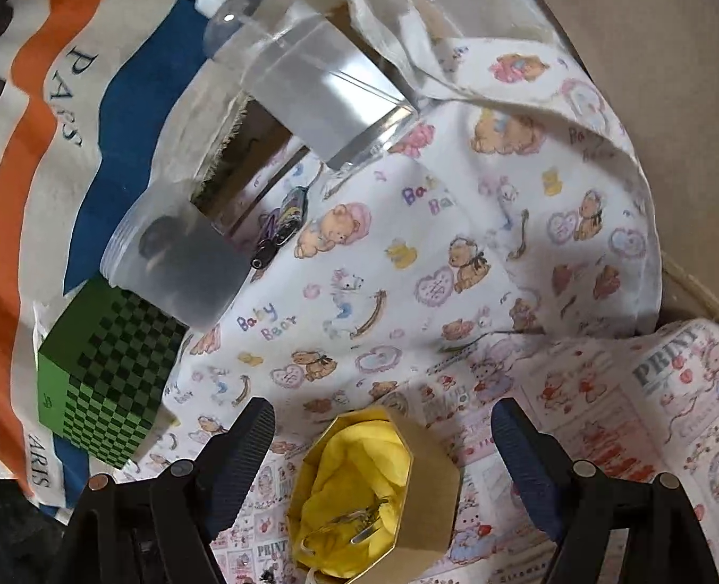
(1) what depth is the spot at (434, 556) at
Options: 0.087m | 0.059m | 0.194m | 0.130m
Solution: 0.130m
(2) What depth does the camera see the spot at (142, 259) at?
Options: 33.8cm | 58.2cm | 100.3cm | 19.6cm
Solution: 19.6cm
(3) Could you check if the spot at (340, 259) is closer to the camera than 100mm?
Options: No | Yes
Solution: No
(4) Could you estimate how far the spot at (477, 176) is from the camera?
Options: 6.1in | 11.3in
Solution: 6.1in
